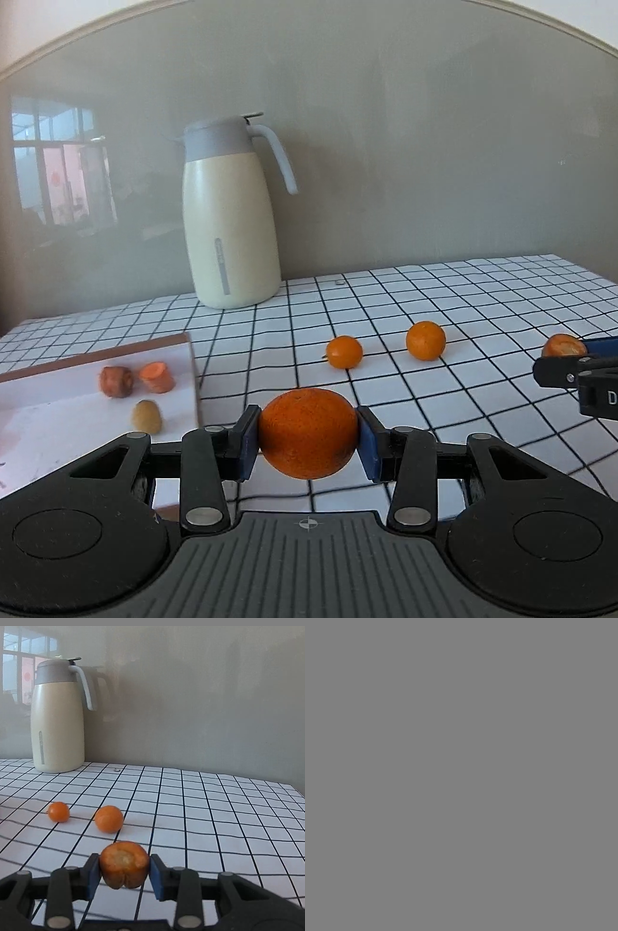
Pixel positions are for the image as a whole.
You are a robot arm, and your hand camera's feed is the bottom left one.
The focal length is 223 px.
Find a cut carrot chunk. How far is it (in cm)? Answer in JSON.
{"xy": [123, 868], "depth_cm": 13.2}
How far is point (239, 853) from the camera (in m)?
0.27
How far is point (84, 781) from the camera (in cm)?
47.4
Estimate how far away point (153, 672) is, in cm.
47.2
